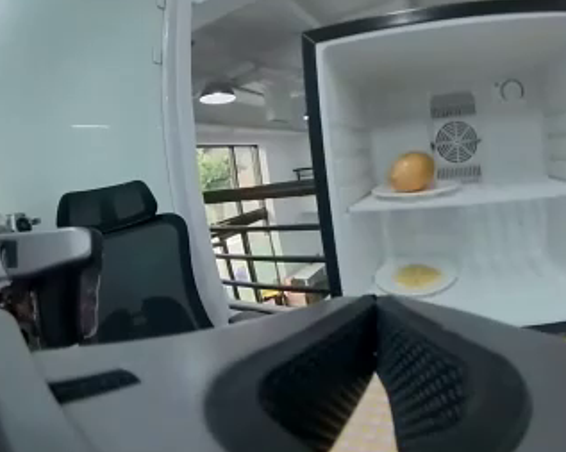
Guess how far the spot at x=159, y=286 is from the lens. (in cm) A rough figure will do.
93
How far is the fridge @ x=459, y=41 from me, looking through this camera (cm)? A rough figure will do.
25
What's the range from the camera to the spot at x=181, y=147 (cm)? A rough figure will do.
140
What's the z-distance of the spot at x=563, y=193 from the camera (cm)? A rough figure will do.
23
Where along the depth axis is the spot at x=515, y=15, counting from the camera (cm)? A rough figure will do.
17
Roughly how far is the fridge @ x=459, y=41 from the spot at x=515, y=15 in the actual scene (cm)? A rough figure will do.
9
